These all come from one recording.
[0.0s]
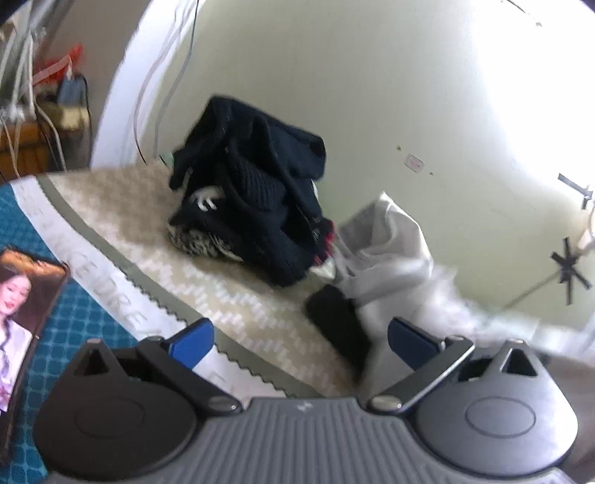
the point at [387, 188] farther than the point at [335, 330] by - 9.4 inches.
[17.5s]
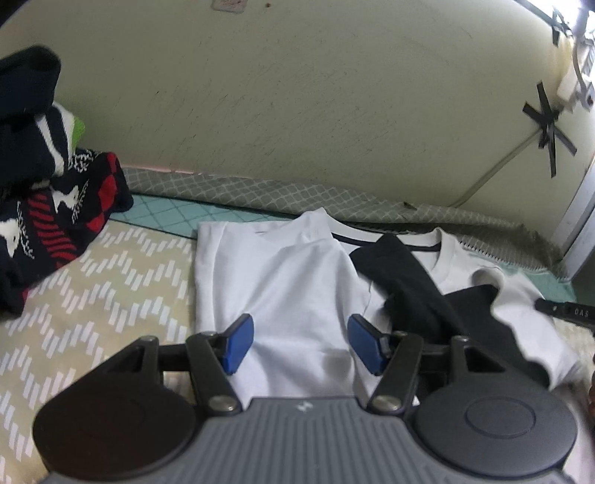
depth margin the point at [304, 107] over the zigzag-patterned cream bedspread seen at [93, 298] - 4.9 inches.
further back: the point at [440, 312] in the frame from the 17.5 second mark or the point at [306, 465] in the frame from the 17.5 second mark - The point at [440, 312] in the frame from the 17.5 second mark.
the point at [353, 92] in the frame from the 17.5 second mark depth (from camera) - 10.1 inches.
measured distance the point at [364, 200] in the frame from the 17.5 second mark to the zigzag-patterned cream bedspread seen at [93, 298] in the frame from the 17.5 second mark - 11.7 inches.
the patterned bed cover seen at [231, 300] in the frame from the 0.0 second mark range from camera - 9.3 inches.
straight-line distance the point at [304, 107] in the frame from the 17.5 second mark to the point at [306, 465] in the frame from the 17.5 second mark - 11.6 inches.
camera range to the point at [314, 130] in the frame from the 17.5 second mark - 11.1 inches.
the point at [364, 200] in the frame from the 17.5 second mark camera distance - 12.9 inches.
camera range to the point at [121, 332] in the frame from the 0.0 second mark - 5.8 inches.
